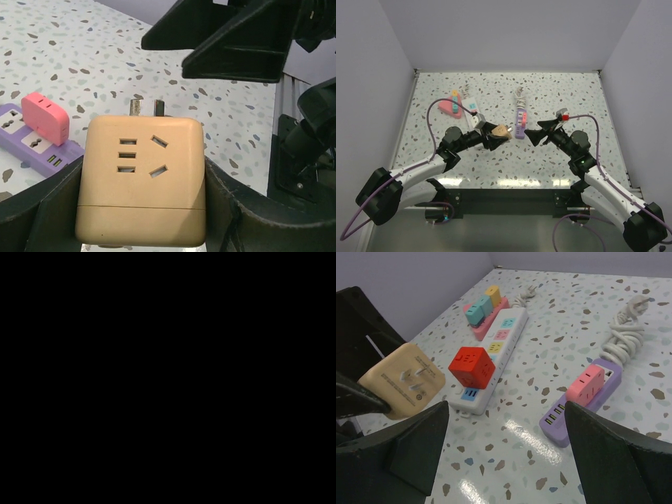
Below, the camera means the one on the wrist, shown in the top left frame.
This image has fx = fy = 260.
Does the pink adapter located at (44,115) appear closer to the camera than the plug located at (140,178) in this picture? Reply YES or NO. NO.
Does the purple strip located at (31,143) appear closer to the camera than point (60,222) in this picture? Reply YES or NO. NO.
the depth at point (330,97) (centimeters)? 39.0
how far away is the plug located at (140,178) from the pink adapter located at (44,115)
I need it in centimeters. 23.9
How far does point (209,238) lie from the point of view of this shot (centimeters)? 11.3
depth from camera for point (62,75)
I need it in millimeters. 476
